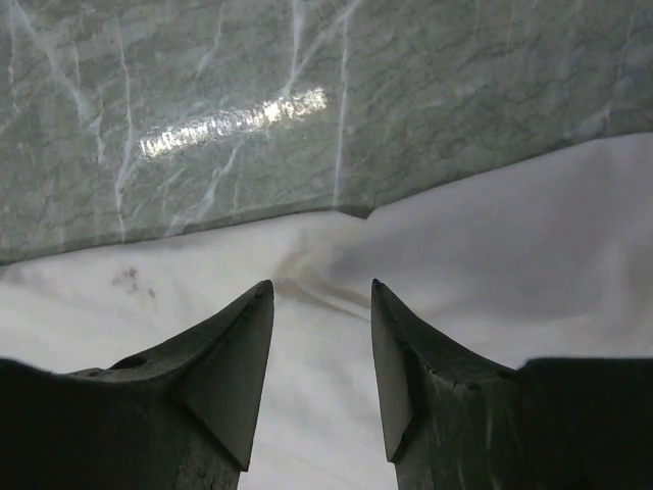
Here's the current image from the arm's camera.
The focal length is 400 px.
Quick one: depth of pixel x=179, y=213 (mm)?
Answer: 193 mm
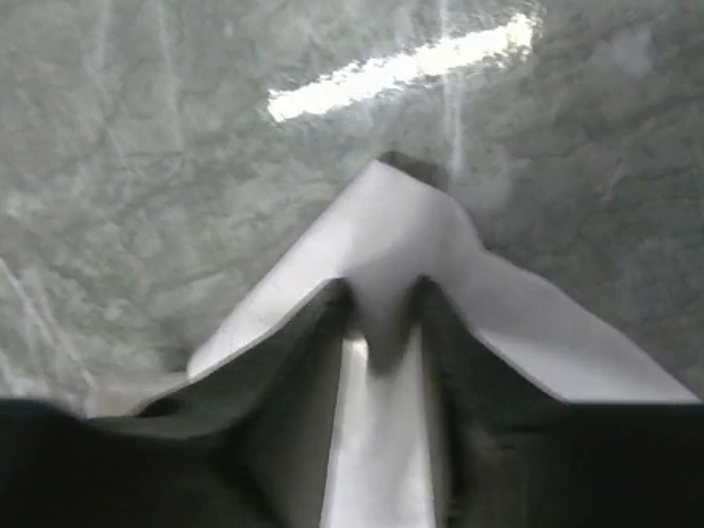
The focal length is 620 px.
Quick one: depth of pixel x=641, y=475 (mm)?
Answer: 31 mm
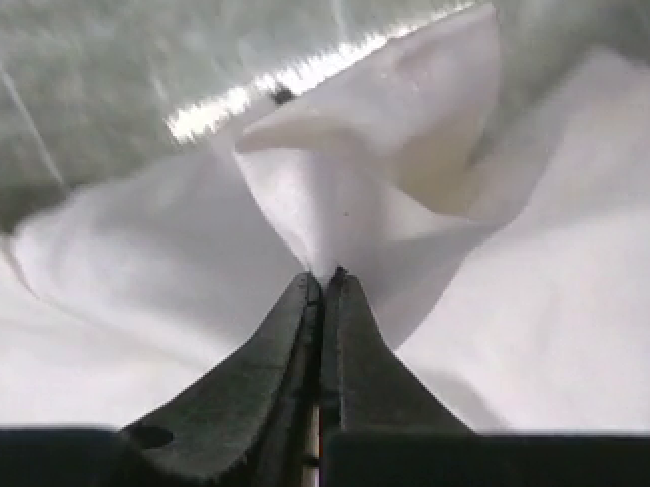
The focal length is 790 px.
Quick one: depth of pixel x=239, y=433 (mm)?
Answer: 78 mm
